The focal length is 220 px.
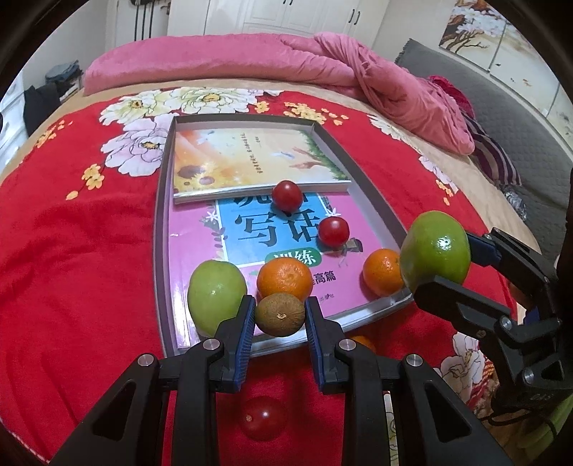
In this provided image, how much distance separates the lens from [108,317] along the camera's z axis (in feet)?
0.40

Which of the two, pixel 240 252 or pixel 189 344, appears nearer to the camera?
pixel 189 344

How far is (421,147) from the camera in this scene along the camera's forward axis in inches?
19.56

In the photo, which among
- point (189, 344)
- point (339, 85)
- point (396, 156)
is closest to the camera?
point (189, 344)

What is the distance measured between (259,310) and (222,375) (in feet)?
0.15

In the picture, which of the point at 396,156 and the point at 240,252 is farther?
the point at 396,156

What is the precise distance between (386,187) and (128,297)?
34.0cm

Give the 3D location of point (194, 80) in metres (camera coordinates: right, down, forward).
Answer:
(-0.243, -0.458, 0.449)

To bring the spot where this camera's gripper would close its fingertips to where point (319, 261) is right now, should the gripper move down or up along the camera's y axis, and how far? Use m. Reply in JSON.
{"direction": "up", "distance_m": 0.021}

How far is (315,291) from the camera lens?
174mm

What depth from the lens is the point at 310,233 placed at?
20.9cm

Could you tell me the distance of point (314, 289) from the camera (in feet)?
0.58

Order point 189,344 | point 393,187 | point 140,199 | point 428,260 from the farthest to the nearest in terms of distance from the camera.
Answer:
point 393,187 > point 140,199 > point 189,344 > point 428,260

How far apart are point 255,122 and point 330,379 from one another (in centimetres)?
32.8

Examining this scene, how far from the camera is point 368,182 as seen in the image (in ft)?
0.80

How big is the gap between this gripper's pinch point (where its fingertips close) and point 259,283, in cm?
2.4

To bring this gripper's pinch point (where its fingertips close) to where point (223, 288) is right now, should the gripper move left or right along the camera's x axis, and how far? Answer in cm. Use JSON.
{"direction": "left", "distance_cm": 3.4}

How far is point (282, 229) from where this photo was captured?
0.20 meters

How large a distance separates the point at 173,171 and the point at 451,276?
0.821 feet

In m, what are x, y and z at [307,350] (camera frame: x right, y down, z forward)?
(0.019, 0.078, 0.150)

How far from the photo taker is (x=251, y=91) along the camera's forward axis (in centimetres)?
38.9

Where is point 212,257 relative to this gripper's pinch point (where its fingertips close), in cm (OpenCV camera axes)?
(-5.6, -2.5, 4.1)

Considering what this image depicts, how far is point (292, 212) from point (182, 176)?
0.12m

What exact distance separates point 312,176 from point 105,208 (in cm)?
22.8

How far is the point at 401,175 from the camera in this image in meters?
0.32

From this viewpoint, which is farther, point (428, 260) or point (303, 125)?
point (303, 125)

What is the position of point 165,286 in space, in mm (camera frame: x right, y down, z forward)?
(-81, 28, 137)
